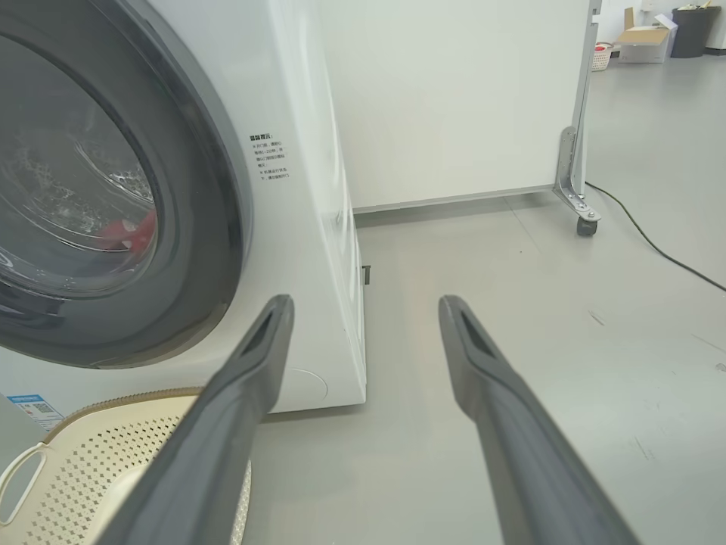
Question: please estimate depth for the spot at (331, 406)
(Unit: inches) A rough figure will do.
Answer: 24 inches

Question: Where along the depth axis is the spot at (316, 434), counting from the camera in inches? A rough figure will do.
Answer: 22 inches

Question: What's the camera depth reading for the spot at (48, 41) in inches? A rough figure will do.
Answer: 10 inches

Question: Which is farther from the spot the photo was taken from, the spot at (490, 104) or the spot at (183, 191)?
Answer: the spot at (490, 104)

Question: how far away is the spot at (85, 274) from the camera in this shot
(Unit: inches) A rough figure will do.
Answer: 18 inches

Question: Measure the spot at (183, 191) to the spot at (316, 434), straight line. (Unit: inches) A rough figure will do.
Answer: 16 inches

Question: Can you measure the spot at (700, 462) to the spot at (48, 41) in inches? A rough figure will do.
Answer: 32 inches

